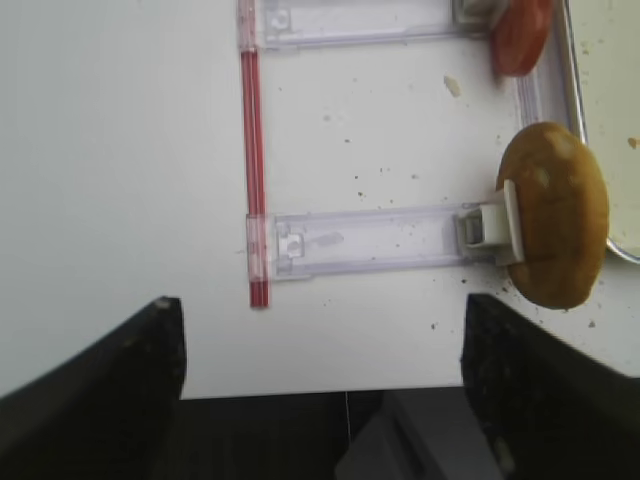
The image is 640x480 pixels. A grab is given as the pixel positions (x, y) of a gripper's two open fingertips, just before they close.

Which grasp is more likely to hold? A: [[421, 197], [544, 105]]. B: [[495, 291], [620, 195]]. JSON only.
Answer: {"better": "B", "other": "slips"}

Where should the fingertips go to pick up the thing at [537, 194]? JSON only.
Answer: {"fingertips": [[487, 198], [618, 222]]}

